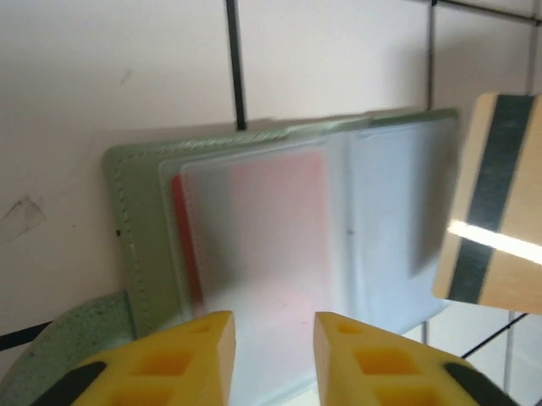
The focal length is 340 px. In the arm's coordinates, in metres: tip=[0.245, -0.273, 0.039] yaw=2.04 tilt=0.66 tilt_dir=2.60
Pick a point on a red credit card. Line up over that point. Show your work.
Red credit card: at (185, 245)
Where the gripper would land: (237, 299)
Gap right in the picture ≈ -0.017 m
Gap up in the picture ≈ 0.021 m
Picture right, in the arm's axes = (cos(yaw), sin(yaw)) = (cos(2.04), sin(2.04)) = (-0.452, 0.892)
Picture up, in the arm's axes = (-sin(yaw), cos(yaw)) = (-0.892, -0.452)
Move = gap right × picture right + gap up × picture up = -0.017 × (-0.452, 0.892) + 0.021 × (-0.892, -0.452) = (-0.011, -0.025) m
New position = tip + move = (0.245, -0.273) + (-0.011, -0.025) = (0.234, -0.298) m
Length of the move = √((-0.011)² + (-0.025)²) = 0.027 m
Already lined up (within 0.02 m)? 0.027 ≥ 0.02, so no
